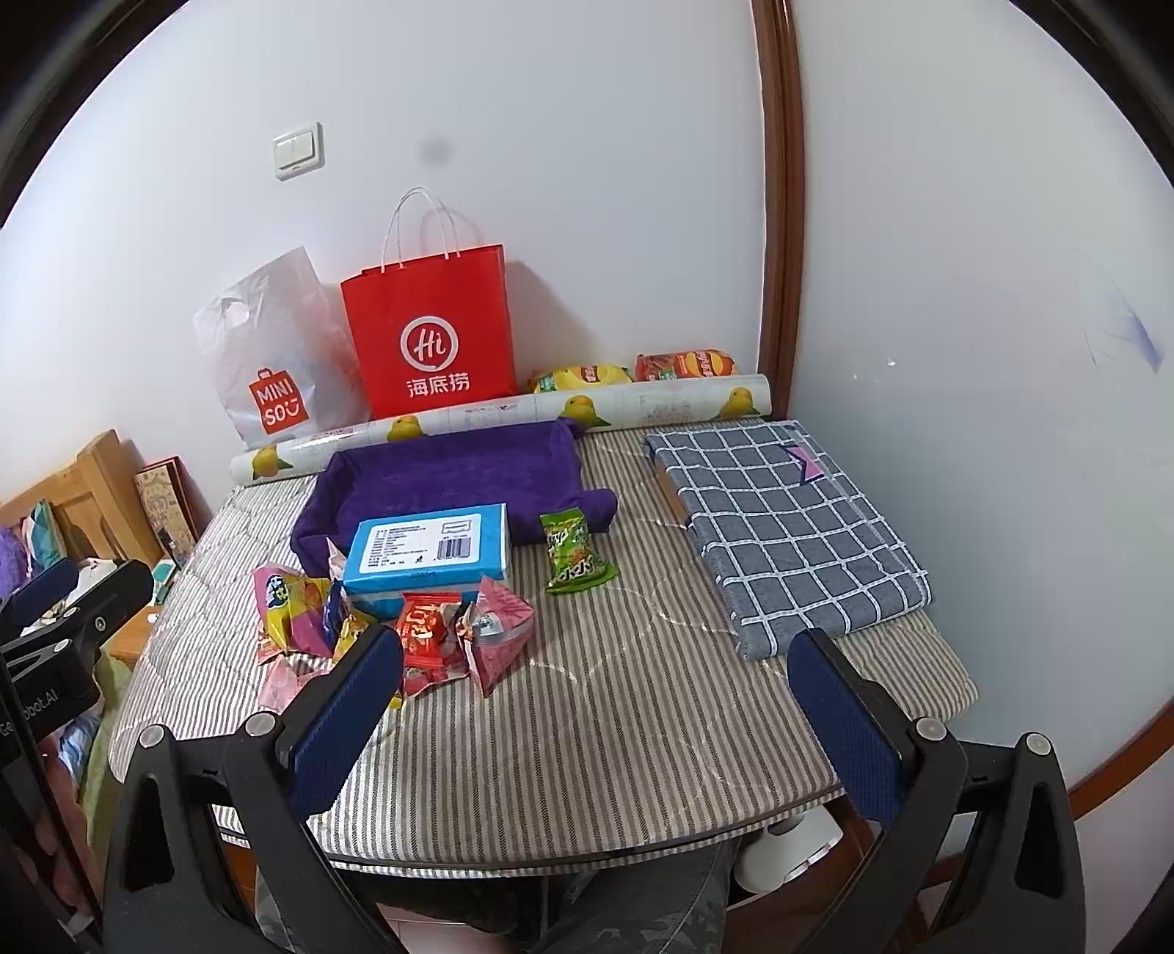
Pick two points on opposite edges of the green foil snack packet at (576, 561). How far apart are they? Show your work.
Actual size ~ 7.8 cm
Edge pixels: (566, 510), (583, 591)
Size in the image = sqrt((583 - 566)**2 + (591 - 510)**2) = 83 px
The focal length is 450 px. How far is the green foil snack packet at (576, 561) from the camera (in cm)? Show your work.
Distance from the camera = focal length * actual size / size in the image = 450 * 7.8 / 83 = 42.3 cm
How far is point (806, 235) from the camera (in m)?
0.609
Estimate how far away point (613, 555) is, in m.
0.455
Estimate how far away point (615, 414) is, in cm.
62.9
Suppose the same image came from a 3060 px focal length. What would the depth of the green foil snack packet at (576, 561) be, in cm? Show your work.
Distance from the camera = focal length * actual size / size in the image = 3060 * 7.8 / 83 = 287.6 cm
